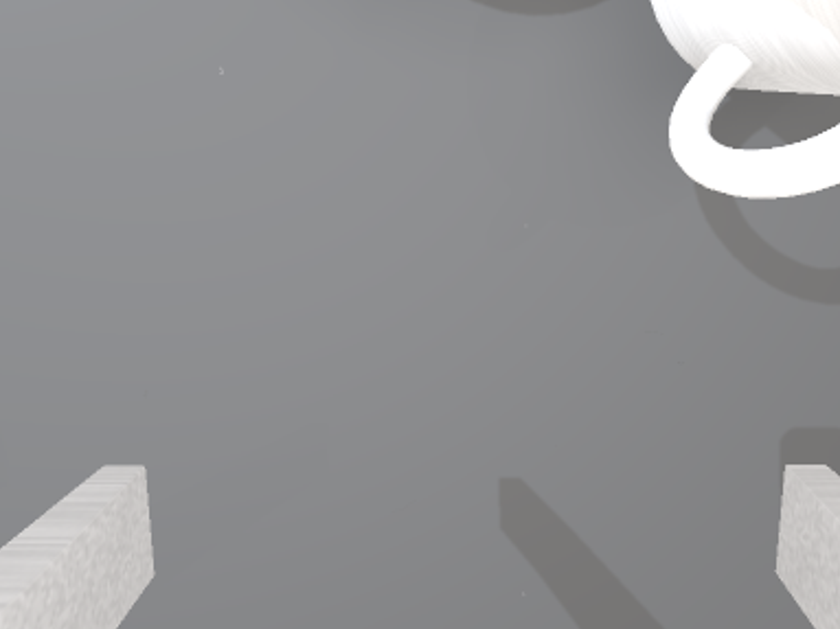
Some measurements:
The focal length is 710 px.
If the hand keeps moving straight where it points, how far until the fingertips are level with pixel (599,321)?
Approx. 13.3 cm.
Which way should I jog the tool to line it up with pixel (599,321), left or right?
Going by the photo, right.
